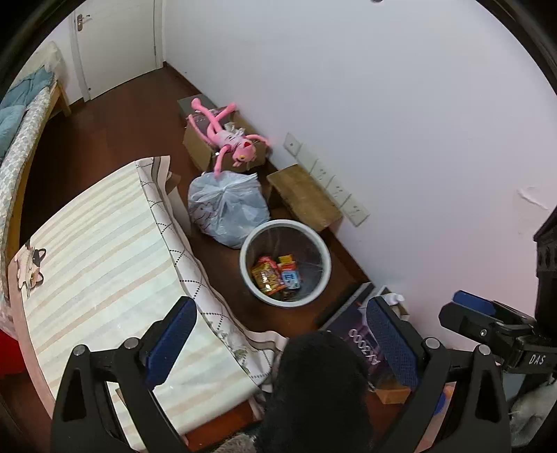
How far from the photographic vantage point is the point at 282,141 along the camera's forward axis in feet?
2.698

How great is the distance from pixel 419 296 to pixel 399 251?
18.7 cm

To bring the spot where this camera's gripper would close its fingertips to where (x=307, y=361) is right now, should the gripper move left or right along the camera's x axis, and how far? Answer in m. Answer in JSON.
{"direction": "right", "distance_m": 0.042}

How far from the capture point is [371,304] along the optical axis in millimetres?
103

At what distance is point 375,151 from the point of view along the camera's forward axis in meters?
0.522

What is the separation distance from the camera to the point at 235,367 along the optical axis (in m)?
0.291

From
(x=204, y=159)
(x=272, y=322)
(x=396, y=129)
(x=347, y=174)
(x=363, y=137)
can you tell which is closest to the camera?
(x=396, y=129)

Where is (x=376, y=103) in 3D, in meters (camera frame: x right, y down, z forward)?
(0.249, -0.342, 0.430)

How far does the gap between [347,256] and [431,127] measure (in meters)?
0.607

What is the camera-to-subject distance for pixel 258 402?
20.70 inches

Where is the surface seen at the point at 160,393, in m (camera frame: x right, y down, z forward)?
(-0.198, 0.259, 0.241)

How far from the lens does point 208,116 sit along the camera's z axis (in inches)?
34.53

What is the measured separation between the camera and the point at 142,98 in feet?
3.906

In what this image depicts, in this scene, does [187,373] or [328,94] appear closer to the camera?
[187,373]

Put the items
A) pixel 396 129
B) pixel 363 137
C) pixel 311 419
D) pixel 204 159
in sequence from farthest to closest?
1. pixel 204 159
2. pixel 363 137
3. pixel 396 129
4. pixel 311 419

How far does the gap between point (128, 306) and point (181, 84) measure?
184.4 centimetres

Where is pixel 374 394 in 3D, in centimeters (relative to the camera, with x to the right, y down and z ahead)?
(40.7, 67.8, 66.7)

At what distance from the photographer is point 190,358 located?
282mm

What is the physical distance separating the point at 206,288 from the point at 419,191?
1.815ft

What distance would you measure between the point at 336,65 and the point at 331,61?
2.0 centimetres

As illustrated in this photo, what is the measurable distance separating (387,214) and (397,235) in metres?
0.077

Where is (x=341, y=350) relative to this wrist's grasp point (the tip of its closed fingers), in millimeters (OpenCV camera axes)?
(100, 149, 170)

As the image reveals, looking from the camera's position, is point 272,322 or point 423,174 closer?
point 423,174

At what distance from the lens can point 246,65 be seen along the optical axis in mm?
697

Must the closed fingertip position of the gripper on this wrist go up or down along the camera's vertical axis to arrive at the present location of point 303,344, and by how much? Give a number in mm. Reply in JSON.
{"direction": "down", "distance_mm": 139}

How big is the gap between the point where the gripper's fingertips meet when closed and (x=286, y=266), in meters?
0.584

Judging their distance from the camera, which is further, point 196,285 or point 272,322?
point 272,322
